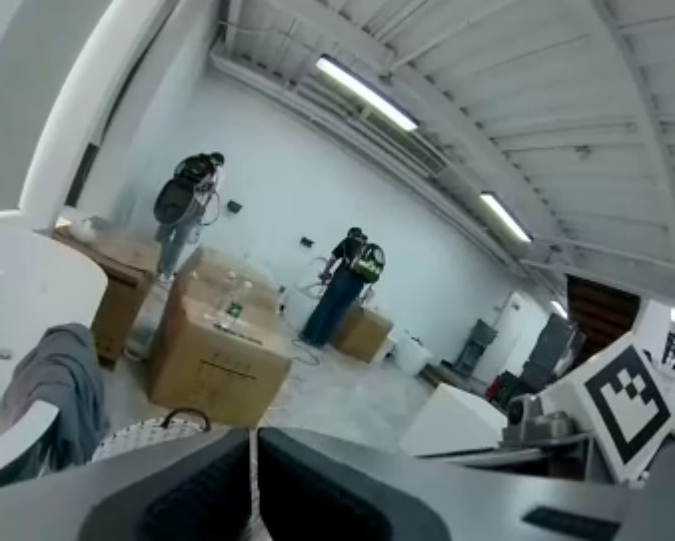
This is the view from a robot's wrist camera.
Operator: Less than 30 feet from the camera: is that where the point at [422, 240] is?
Robot: yep
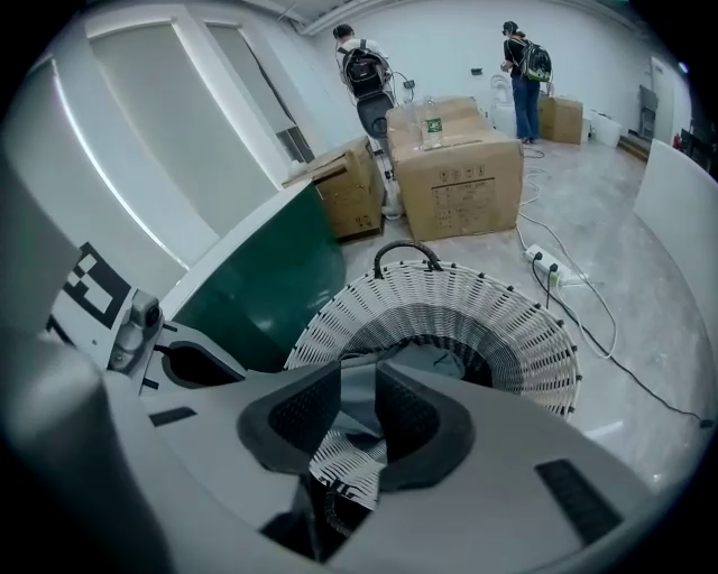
Operator: Less than 11 feet from the camera: is that where the point at [392, 193] is?
Robot: yep
